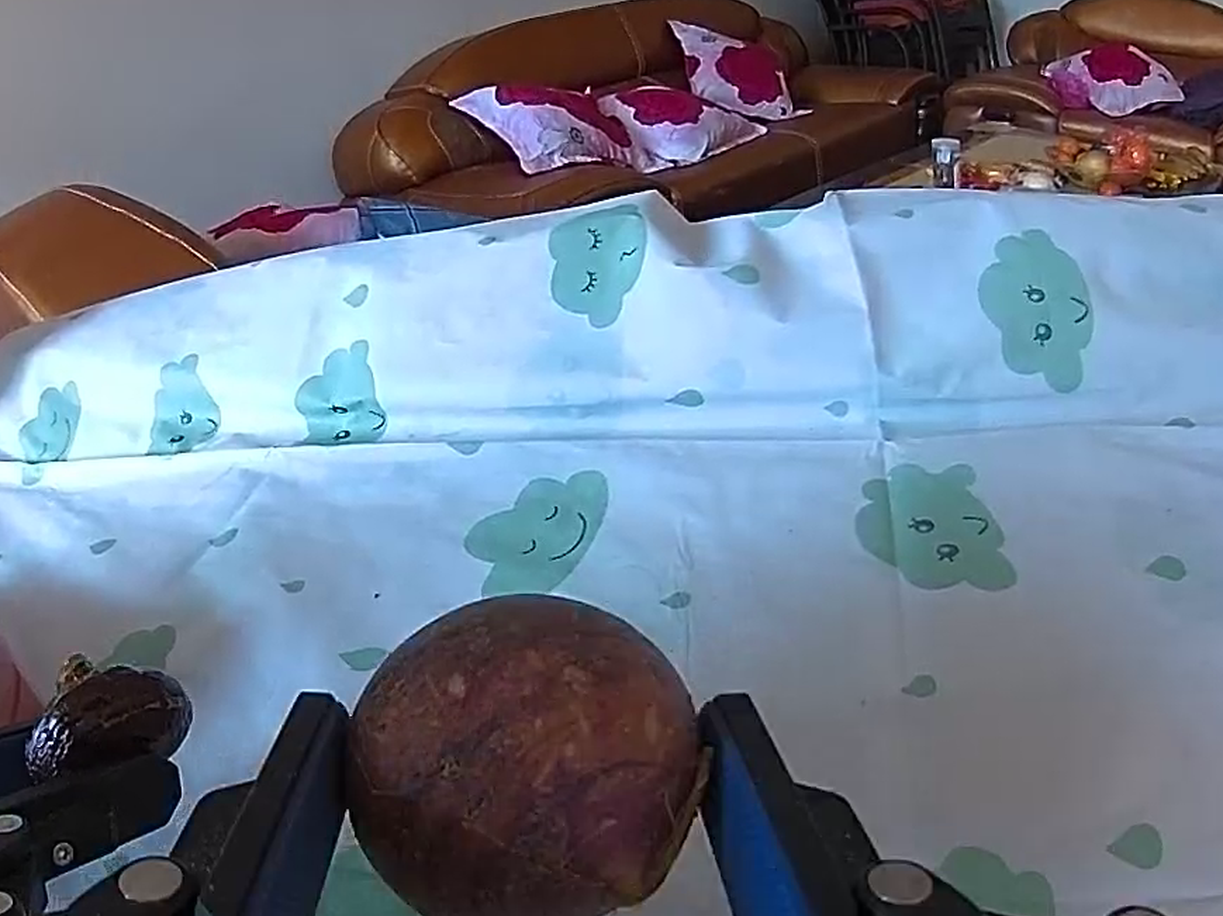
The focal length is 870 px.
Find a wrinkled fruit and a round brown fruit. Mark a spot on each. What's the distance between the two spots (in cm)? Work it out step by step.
Wrinkled fruit: at (111, 716), depth ≈ 16.7 cm
Round brown fruit: at (525, 774), depth ≈ 9.8 cm
Difference across the image ≈ 8.9 cm
Depth difference = 16.7 - 9.8 = 6.9 cm
Total distance = √(difference across the image² + depth difference²) = √(8.9² + 6.9²) = 11.3 cm
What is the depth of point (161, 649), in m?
0.27
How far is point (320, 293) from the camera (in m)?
0.39
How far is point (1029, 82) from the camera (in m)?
2.47
